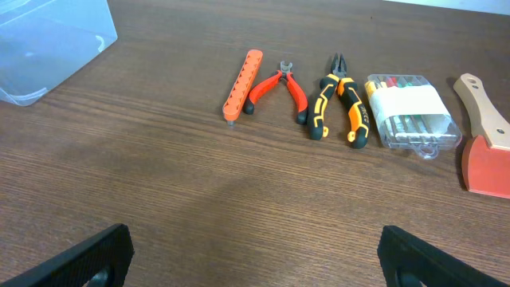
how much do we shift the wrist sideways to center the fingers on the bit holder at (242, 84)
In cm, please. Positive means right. -1.3
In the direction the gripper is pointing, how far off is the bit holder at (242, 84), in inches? 9.0
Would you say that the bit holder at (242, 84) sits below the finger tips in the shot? no
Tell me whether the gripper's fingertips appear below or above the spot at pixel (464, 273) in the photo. above
